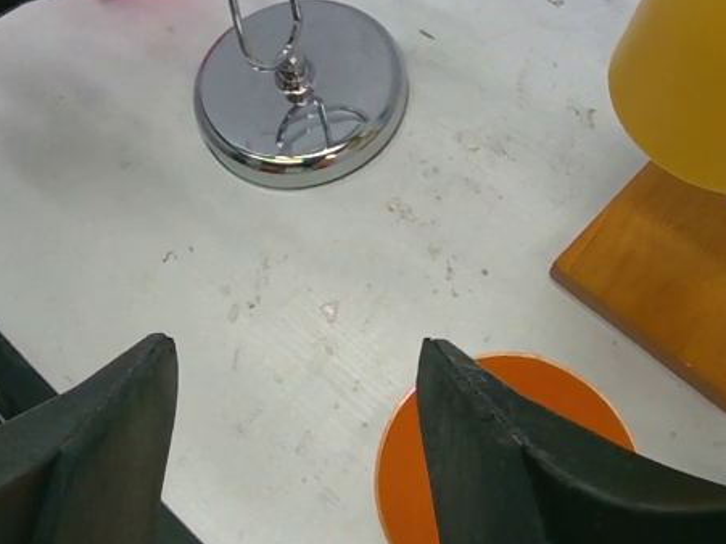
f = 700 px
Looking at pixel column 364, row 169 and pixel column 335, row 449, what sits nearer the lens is pixel column 335, row 449.
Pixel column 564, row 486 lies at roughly 71 mm from the camera.
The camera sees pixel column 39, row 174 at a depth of 484 mm.
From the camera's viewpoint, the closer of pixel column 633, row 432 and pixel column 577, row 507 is pixel column 577, row 507.
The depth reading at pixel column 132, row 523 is 109 mm.
